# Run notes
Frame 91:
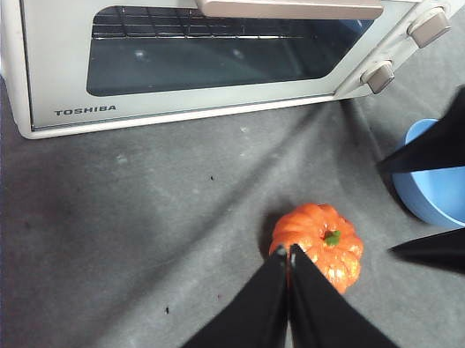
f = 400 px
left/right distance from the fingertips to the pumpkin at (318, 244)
Right by 2.6 cm
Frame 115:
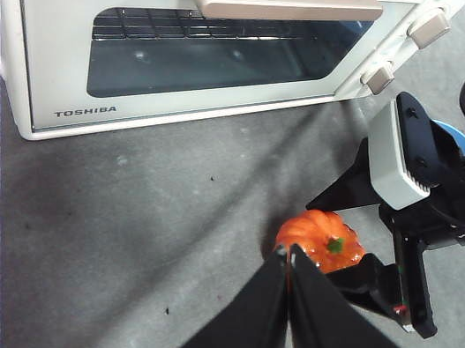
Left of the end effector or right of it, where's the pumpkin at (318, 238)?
Right
